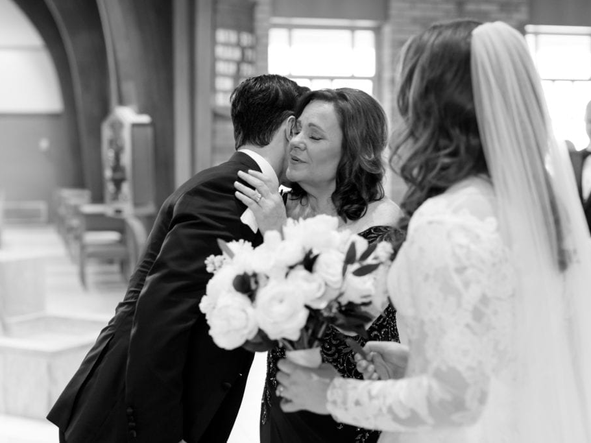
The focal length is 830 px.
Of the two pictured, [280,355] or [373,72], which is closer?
[280,355]

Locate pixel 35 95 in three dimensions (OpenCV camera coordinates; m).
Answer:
(-6.86, -3.32, 22.04)

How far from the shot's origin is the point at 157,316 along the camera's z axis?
6.46ft

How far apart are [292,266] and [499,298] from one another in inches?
14.9

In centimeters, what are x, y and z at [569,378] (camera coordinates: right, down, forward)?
(54, 31, 163)

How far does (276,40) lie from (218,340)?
34.4 feet

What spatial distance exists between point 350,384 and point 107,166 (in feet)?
32.0

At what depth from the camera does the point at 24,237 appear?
17.7 m

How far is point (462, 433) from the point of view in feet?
5.33

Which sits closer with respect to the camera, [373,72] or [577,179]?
[577,179]

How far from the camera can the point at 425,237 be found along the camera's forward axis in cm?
143

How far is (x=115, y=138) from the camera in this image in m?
10.6

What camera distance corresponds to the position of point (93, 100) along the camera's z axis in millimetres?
15509

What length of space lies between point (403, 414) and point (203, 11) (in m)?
7.21

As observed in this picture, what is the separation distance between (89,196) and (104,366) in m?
14.2

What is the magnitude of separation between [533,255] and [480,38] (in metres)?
0.42

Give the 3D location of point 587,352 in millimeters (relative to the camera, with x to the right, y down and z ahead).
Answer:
(593, 266, 1681)

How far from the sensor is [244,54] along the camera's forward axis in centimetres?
870

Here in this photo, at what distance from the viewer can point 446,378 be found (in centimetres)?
141

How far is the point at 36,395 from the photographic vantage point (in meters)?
4.26

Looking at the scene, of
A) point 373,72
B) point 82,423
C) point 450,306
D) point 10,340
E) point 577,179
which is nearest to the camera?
point 450,306

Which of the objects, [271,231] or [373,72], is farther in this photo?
[373,72]

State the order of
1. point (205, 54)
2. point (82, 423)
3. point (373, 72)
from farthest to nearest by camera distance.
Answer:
1. point (373, 72)
2. point (205, 54)
3. point (82, 423)
